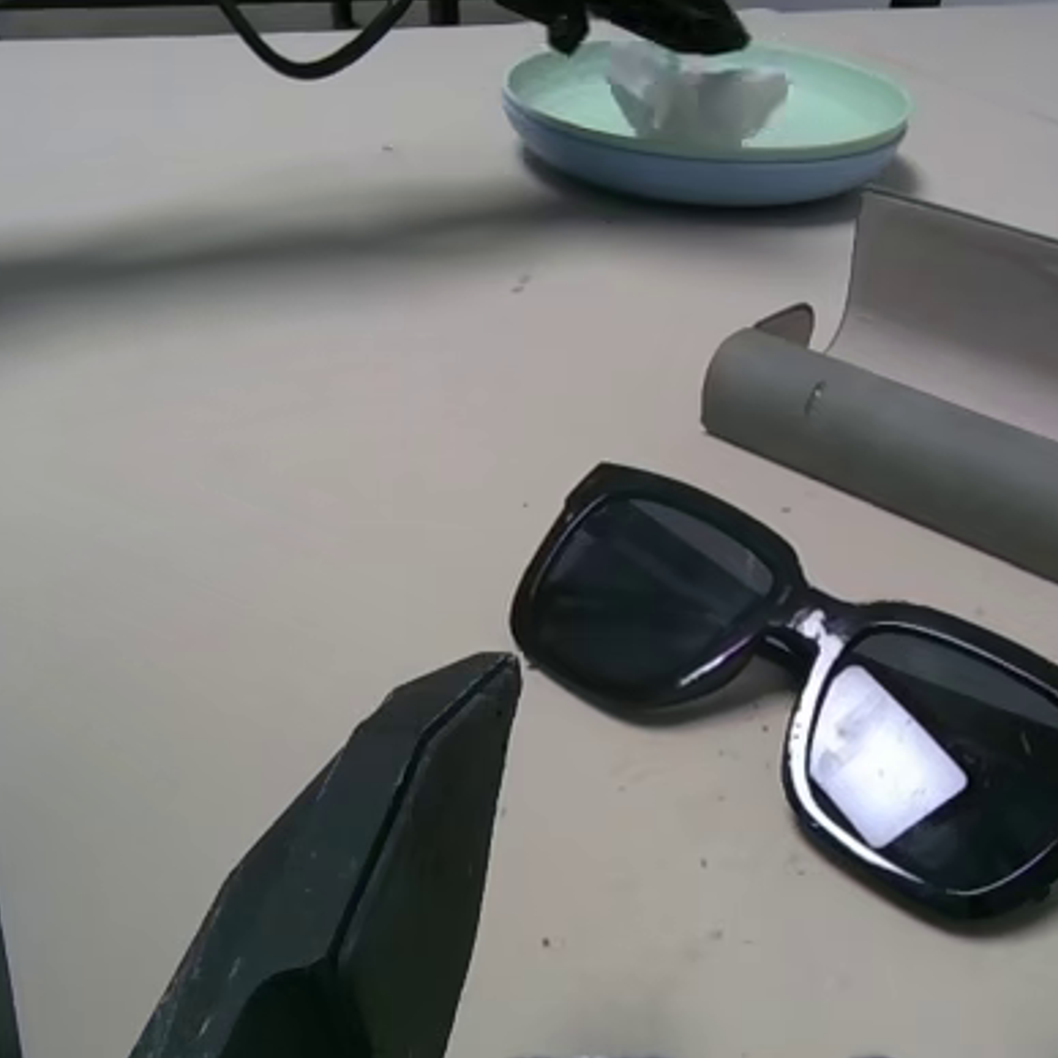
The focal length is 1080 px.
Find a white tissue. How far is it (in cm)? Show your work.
Position in the image: (702, 104)
Opposite edges: (613, 84), (773, 115)
Size in the image = √((773 - 613)² + (115 - 84)²) = 163 px
Actual size ≈ 7.1 cm
Depth = focal length · actual size / size in the image = 1080 · 7.1 / 163 = 47.0 cm
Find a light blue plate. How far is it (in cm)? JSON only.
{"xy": [822, 159], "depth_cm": 43.6}
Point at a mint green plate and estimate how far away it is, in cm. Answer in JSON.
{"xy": [846, 110], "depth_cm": 52.8}
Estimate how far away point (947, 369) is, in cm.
33.9
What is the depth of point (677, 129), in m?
0.446
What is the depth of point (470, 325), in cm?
34.2
